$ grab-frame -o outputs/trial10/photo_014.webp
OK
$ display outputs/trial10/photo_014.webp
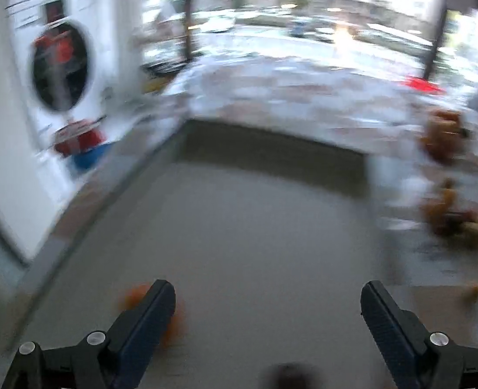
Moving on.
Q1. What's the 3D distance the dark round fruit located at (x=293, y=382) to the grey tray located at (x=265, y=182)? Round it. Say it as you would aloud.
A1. Nineteen centimetres

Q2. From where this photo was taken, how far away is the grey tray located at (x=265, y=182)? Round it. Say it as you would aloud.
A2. Twenty-seven centimetres

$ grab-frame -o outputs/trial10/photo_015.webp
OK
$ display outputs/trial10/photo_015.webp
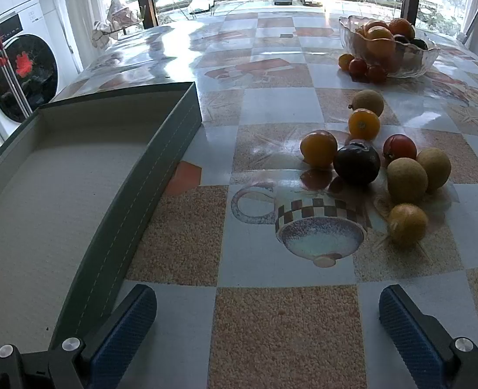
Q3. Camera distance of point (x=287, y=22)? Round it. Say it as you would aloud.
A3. Forty-three centimetres

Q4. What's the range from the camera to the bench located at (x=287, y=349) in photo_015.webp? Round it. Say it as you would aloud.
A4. Ten centimetres

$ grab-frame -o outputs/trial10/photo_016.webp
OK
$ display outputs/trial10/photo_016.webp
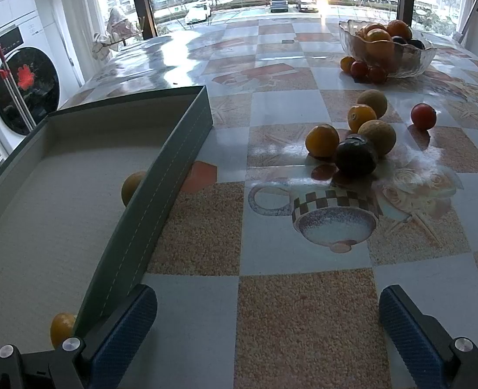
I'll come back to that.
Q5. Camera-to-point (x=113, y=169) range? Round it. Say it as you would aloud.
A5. Twenty centimetres

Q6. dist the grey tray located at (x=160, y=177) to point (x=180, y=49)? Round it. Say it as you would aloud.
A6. Thirty-nine centimetres

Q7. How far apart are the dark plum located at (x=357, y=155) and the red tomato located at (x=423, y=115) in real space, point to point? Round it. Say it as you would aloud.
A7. Nine centimetres

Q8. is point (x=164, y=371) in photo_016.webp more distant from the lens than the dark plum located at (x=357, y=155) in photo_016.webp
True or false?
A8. False

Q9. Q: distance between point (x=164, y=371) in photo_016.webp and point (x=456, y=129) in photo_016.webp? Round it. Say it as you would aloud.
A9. Twenty-nine centimetres

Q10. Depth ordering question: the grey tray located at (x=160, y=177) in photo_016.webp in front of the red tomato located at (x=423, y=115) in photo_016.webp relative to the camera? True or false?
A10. True

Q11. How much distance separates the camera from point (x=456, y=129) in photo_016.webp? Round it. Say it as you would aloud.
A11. Eighteen centimetres

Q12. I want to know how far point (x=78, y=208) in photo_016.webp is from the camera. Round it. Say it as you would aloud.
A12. Eighteen centimetres

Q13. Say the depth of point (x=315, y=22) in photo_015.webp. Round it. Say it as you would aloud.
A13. Forty-two centimetres

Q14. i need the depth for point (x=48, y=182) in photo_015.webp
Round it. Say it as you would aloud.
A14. Nineteen centimetres

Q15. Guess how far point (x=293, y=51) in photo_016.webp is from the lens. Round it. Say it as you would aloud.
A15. Thirty-four centimetres

